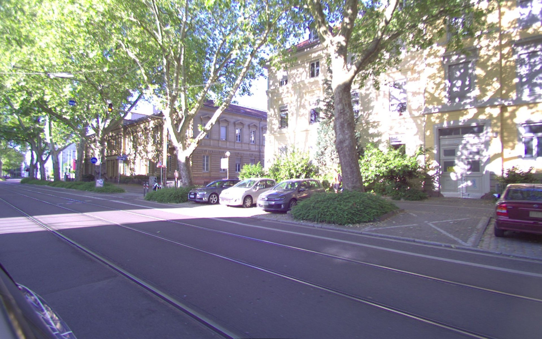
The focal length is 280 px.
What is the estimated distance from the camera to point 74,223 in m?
9.02

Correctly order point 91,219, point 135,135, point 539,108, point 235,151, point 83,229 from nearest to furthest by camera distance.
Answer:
point 83,229
point 91,219
point 539,108
point 235,151
point 135,135

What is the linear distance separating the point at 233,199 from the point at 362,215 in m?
6.57

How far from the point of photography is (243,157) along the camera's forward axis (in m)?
41.5

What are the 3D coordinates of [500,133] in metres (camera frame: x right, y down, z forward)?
(13.10, -1.91, 15.78)

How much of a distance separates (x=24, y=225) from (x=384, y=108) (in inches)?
827

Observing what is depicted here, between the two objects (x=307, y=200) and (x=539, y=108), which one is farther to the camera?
(x=539, y=108)

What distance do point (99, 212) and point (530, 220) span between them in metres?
14.3

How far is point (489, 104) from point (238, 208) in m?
15.2

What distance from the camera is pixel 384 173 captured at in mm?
17042

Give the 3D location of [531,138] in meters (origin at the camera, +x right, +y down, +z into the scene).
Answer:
(17.84, -1.96, 19.01)

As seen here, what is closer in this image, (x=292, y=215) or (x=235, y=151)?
(x=292, y=215)

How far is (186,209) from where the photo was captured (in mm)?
14454

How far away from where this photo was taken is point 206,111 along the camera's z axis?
37411 millimetres

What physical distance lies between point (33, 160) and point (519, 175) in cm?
7275

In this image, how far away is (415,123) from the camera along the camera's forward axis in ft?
63.2

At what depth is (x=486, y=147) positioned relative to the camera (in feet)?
53.3

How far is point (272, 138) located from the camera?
2759 cm

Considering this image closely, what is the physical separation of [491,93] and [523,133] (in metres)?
2.72

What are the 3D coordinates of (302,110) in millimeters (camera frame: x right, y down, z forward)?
(3226, -5078, 25563)

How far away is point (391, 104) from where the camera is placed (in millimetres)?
20603

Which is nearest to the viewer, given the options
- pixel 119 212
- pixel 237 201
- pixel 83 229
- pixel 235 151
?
pixel 83 229

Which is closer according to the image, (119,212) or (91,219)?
(91,219)
